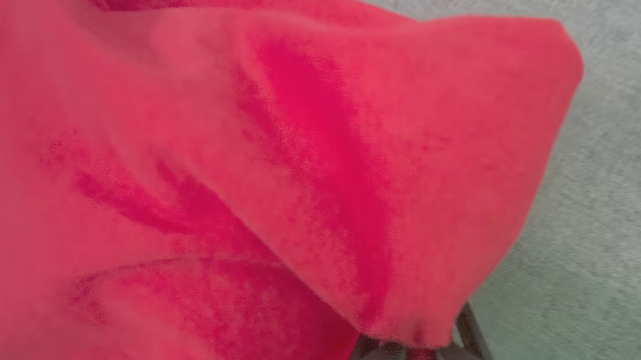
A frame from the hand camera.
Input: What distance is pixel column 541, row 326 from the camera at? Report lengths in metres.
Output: About 0.114 m.
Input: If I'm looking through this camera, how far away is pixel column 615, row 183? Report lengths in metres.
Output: Depth: 0.118 m.
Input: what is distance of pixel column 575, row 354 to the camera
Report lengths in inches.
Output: About 4.3 in.
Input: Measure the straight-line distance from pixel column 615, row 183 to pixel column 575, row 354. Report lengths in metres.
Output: Best guess: 0.053 m.
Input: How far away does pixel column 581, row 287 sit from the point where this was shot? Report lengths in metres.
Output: Looks like 0.113 m.
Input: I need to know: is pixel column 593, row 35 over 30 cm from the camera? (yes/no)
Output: No
